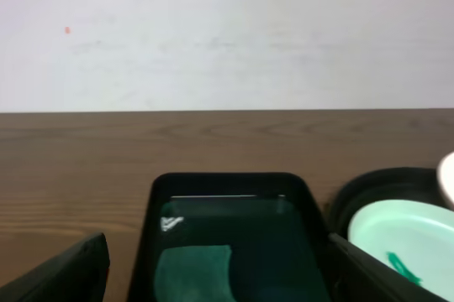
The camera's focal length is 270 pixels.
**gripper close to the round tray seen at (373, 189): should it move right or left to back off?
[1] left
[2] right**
[1]

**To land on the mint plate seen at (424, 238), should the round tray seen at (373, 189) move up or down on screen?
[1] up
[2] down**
[2]

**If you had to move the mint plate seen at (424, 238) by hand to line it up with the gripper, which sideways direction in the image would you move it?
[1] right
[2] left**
[2]

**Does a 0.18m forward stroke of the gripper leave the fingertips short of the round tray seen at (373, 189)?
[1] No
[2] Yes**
[2]

